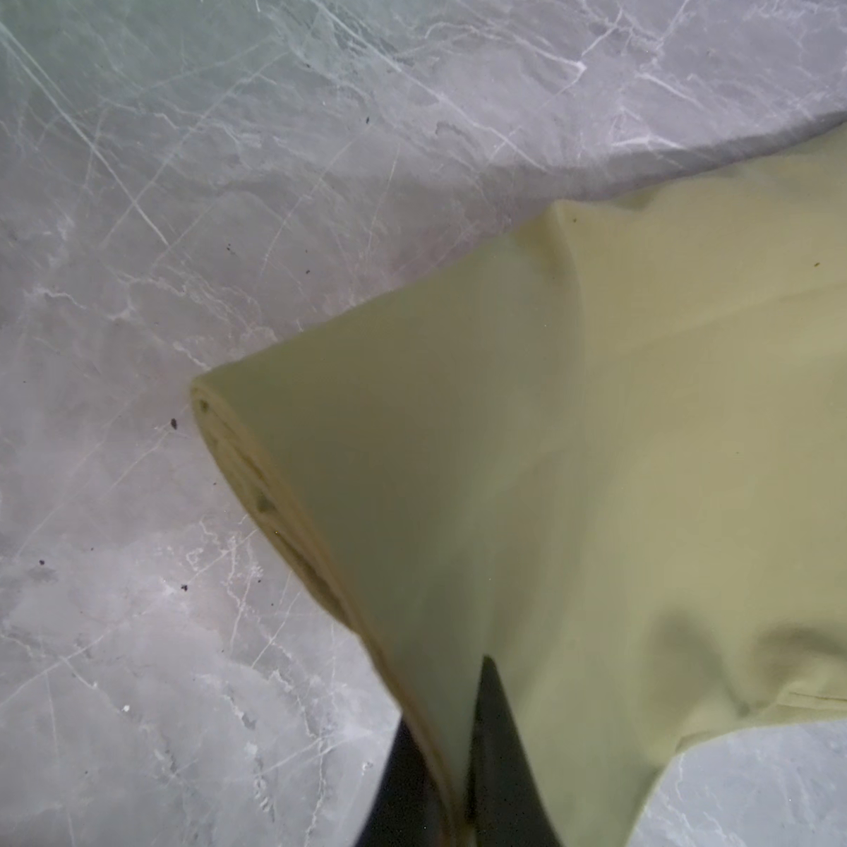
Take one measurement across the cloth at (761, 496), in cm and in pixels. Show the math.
Real size ≈ 21.3 cm
Endpoints: (662, 185), (832, 717)
Size in pixels = √((832 - 662)² + (717 - 185)²) = 559 px
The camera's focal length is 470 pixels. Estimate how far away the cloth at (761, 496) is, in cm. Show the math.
Depth = focal length × real size / size in pixels = 470 × 21.3 / 559 = 17.9 cm
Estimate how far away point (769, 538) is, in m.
0.196
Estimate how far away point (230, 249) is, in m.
0.184
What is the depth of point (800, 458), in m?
0.189
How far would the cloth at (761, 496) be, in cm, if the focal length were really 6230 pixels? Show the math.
Depth = focal length × real size / size in pixels = 6230 × 21.3 / 559 = 237.4 cm
